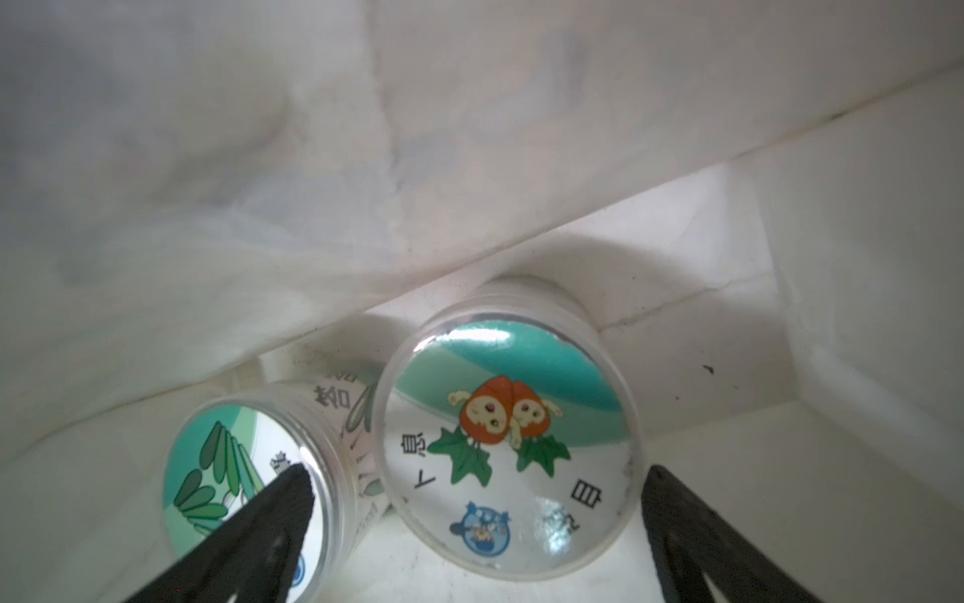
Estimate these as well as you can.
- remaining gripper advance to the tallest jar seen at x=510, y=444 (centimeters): 1.3
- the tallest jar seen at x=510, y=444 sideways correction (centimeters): right 1.0
